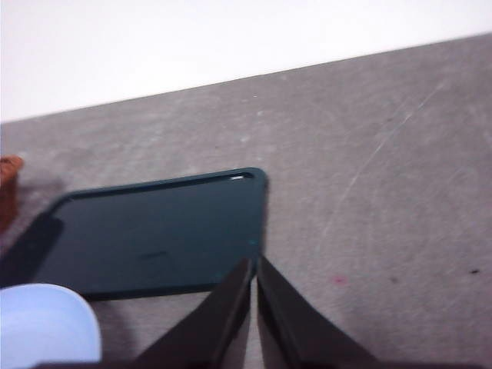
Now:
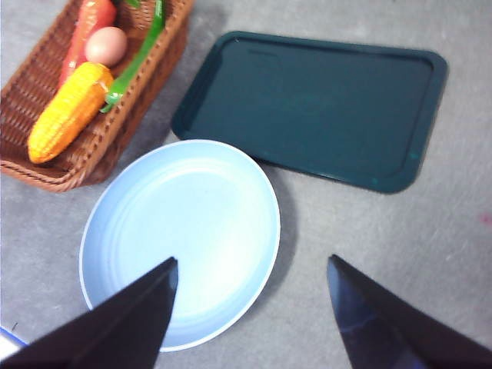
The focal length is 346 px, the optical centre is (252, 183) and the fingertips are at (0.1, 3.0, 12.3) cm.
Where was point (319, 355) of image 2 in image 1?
out of view
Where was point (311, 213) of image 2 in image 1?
[152, 338]
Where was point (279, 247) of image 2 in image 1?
out of view
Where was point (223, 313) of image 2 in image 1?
out of view
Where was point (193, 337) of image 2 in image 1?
out of view
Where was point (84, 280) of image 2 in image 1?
out of view
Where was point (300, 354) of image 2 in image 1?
out of view
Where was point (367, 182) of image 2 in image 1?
[211, 278]
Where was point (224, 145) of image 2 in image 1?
[34, 285]
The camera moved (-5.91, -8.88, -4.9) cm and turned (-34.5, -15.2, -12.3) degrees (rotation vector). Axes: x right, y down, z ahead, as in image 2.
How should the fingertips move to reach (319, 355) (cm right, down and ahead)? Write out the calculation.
In image 1: out of view, so can't triangulate
Depth: about 27.0 cm
Right of the camera = (x - centre x) * depth / focal length = (319 - 252) * 27.0 / 346 = 5.2 cm
Down from the camera = (y - centre y) * depth / focal length = (355 - 183) * 27.0 / 346 = 13.4 cm
Offset = (right, down, depth) - fingertips = (5.2, 13.4, 27.0) - (0.1, 3.0, 12.3) = (5.1, 10.4, 14.7) cm
Between the fingers? no
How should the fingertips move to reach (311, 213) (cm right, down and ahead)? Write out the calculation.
In image 1: (152, 338)
Lens distortion: small
Without the rotation = (152, 338) rotated by (34.5, 15.2, 12.3) degrees = (246, 106)
Shift in y = 106 - 213 = -107 px
Pixels from centre = 106 - 183 = -77 px
Depth = (focal length * move down - pixels from centre * move ahead) / shift = (346 * (-8.88) - (-77) * (-4.9)) / (-107) = (-3072.48 - 377.3) / (-107) = -3449.78 / (-107) = 32.2 cm
Right of the camera = (x - centre x) * depth / focal length = (311 - 252) * 32.2 / 346 = 5.5 cm
Down from the camera = (y - centre y) * depth / focal length = (213 - 183) * 32.2 / 346 = 2.8 cm
Offset = (right, down, depth) - fingertips = (5.5, 2.8, 32.2) - (0.1, 3.0, 12.3) = (5.4, -0.2, 19.9) cm
Between the fingers? no
